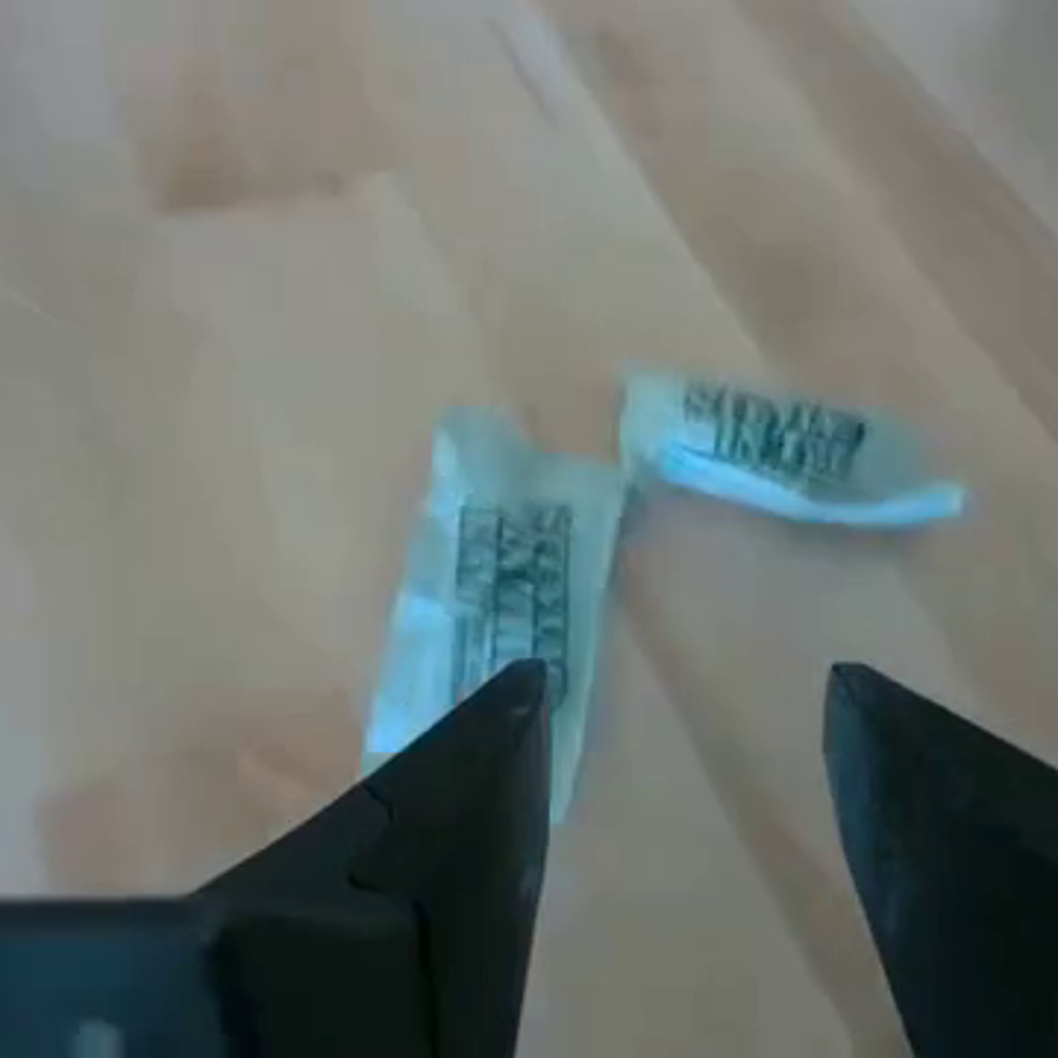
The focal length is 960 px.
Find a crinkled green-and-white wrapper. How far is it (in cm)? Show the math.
Location: (501, 601)
Edges: (400, 588), (601, 632)
Apparent size = √((601 - 400)² + (632 - 588)²) = 206 px
Real size ≈ 3.0 cm
Distance from the camera = focal length × real size / apparent size = 960 × 3.0 / 206 = 14.0 cm
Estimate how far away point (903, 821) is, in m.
0.084
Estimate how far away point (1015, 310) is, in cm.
18.7
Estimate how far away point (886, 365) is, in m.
0.176
